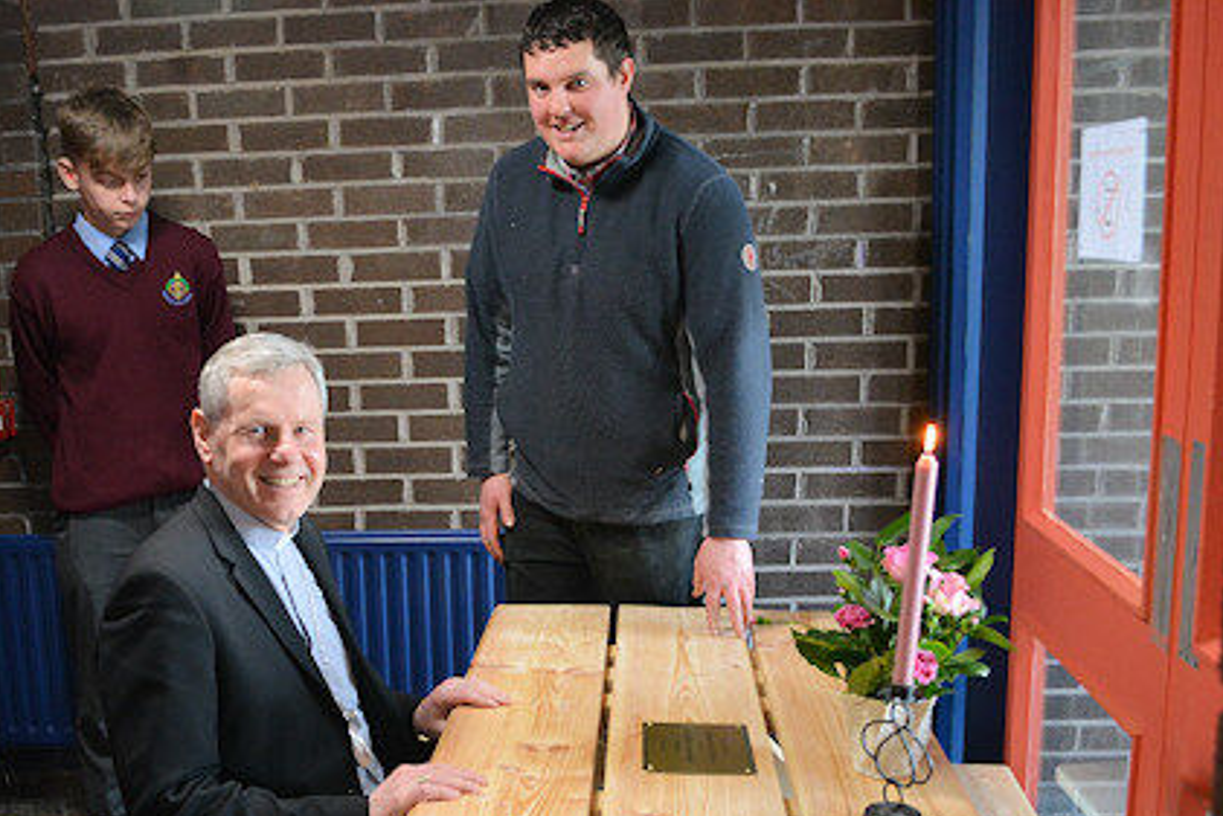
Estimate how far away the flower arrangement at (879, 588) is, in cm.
169.2
